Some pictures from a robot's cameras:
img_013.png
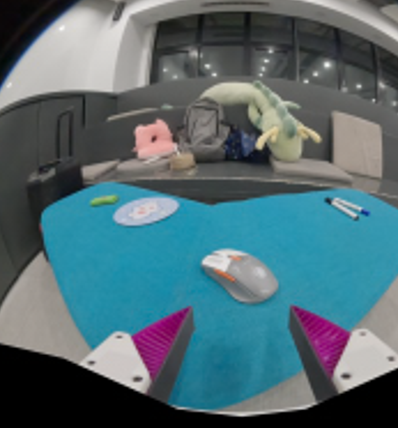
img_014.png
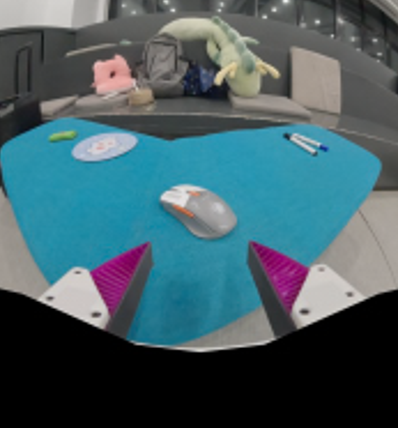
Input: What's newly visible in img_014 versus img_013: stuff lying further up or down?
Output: down
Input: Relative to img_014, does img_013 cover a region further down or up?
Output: up
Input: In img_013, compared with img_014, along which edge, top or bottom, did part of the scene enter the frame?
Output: top
